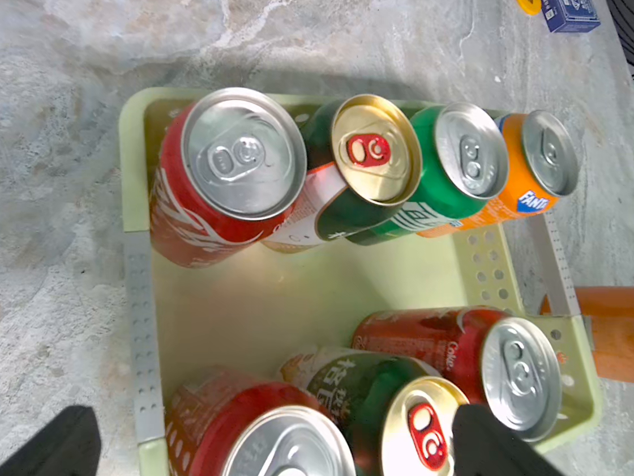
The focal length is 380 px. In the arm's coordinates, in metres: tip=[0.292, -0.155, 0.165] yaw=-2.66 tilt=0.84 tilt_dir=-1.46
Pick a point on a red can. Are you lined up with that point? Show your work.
Red can: at (230, 177)
Where the gripper would land if lowered vertically: (175, 371)
Offset right in the image ≈ -0.003 m
Offset up in the image ≈ 0.076 m
Image right, in the arm's axes = (cos(yaw), sin(yaw)) = (cos(-2.66), sin(-2.66)) = (-0.886, -0.463)
Image up, in the arm's axes = (-sin(yaw), cos(yaw)) = (0.463, -0.886)
Move = offset right * image right + offset up * image up = -0.003 * (-0.886, -0.463) + 0.076 * (0.463, -0.886) = (0.038, -0.066) m
Target = tip + move = (0.292, -0.155) + (0.038, -0.066) = (0.330, -0.221) m
Distance to move = sqrt(0.038^2 + (-0.066)^2) = 0.076 m
Lined up (within 0.02 m)? 0.076 >= 0.02, so no
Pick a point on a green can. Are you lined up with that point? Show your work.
Green can: at (463, 177)
Where the gripper would land if lowered vertically: (175, 371)
Offset right in the image ≈ 0.127 m
Offset up in the image ≈ 0.096 m
Image right, in the arm's axes = (cos(yaw), sin(yaw)) = (cos(-2.66), sin(-2.66)) = (-0.886, -0.463)
Image up, in the arm's axes = (-sin(yaw), cos(yaw)) = (0.463, -0.886)
Move = offset right * image right + offset up * image up = 0.127 * (-0.886, -0.463) + 0.096 * (0.463, -0.886) = (-0.068, -0.144) m
Target = tip + move = (0.292, -0.155) + (-0.068, -0.144) = (0.224, -0.299) m
Distance to move = sqrt((-0.068)^2 + (-0.144)^2) = 0.159 m
Lined up (within 0.02 m)? 0.159 >= 0.02, so no
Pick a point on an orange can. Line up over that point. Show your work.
Orange can: at (543, 179)
Where the gripper would land if lowered vertically: (175, 371)
Offset right in the image ≈ 0.193 m
Offset up in the image ≈ 0.104 m
Image right, in the arm's axes = (cos(yaw), sin(yaw)) = (cos(-2.66), sin(-2.66)) = (-0.886, -0.463)
Image up, in the arm's axes = (-sin(yaw), cos(yaw)) = (0.463, -0.886)
Move = offset right * image right + offset up * image up = 0.193 * (-0.886, -0.463) + 0.104 * (0.463, -0.886) = (-0.123, -0.182) m
Target = tip + move = (0.292, -0.155) + (-0.123, -0.182) = (0.169, -0.337) m
Distance to move = sqrt((-0.123)^2 + (-0.182)^2) = 0.220 m
Already lined up (within 0.02 m)? 0.220 >= 0.02, so no
